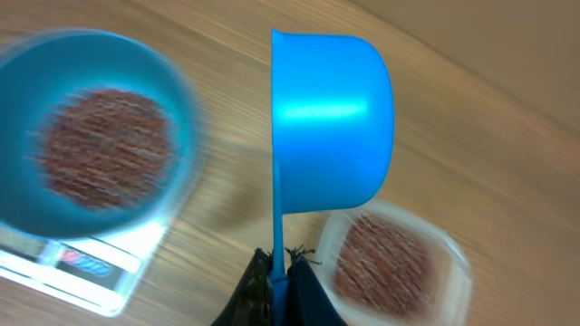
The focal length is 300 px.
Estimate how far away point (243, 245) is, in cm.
33.4
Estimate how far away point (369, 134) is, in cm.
9.9
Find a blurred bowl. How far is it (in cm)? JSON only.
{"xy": [100, 62], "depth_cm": 26.3}
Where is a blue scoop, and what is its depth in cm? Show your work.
Position in the image: (331, 118)
Opposite edges: (272, 155), (390, 154)
Span in the image = sqrt((390 - 272)**2 + (155 - 154)**2) = 118 px
Actual span ~ 4.2 cm
Distance = focal length * actual span / span in the image = 300 * 4.2 / 118 = 10.7 cm
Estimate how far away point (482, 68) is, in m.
0.47
